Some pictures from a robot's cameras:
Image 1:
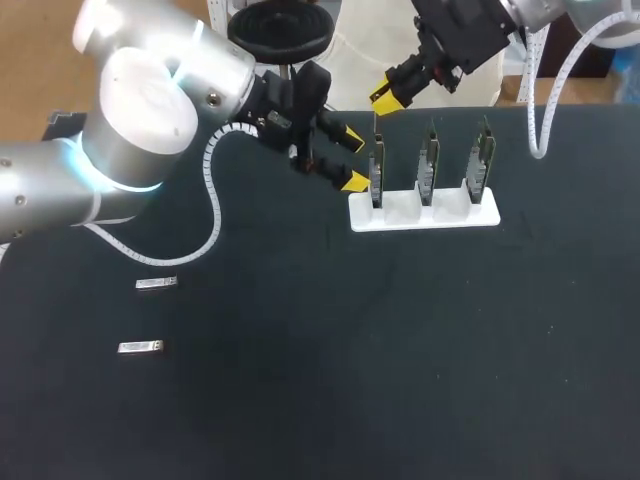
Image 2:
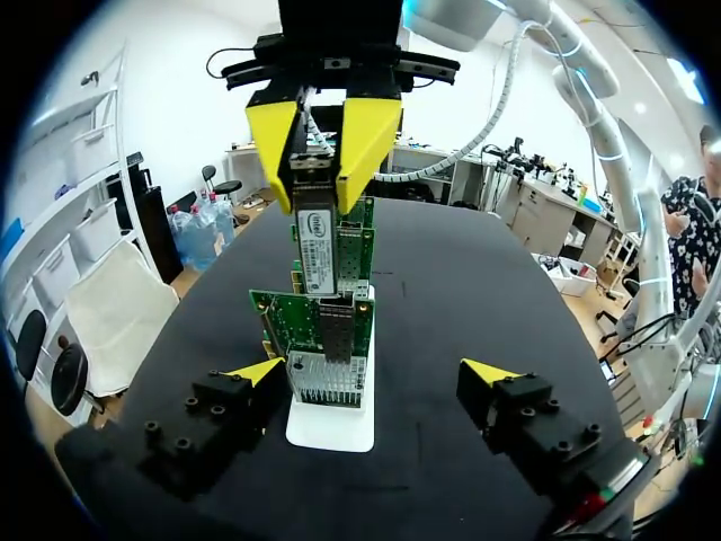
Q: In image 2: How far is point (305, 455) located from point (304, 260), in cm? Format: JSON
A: {"estimate_cm": 18}
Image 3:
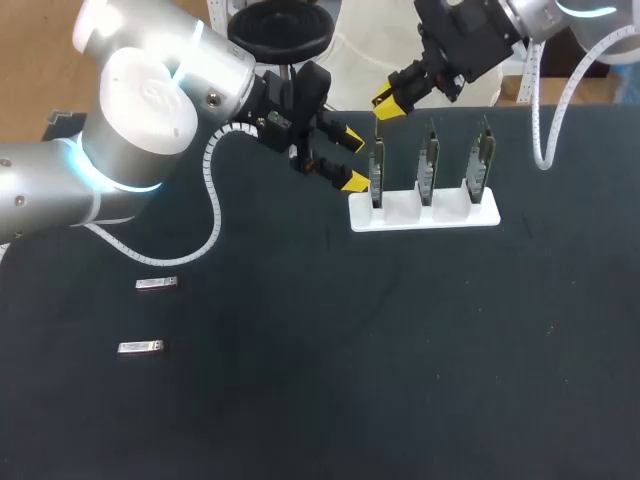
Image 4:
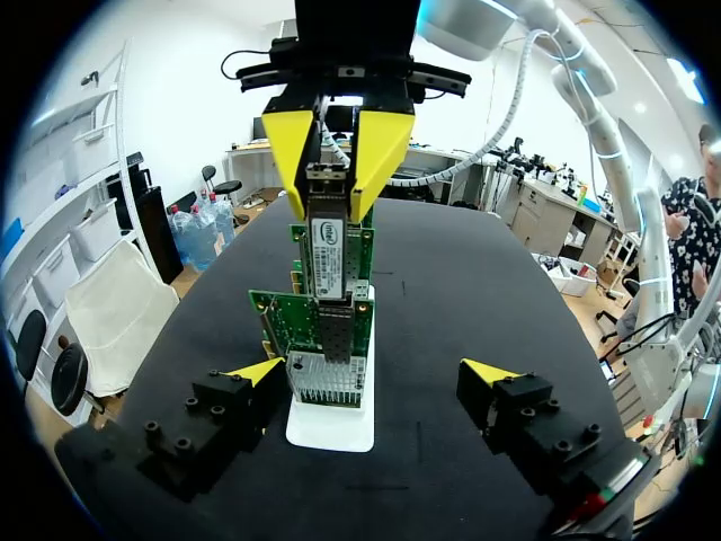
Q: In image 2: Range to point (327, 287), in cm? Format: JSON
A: {"estimate_cm": 10}
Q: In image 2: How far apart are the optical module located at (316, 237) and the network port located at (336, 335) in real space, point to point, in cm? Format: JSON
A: {"estimate_cm": 5}
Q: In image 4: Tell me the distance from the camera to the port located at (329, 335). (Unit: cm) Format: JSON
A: {"estimate_cm": 11}
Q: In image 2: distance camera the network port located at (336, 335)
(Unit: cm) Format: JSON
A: {"estimate_cm": 12}
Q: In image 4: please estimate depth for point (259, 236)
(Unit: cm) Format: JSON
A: {"estimate_cm": 46}
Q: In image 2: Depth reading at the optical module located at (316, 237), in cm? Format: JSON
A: {"estimate_cm": 9}
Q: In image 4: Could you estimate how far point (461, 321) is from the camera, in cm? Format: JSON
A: {"estimate_cm": 31}
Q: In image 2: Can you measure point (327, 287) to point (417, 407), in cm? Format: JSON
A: {"estimate_cm": 18}
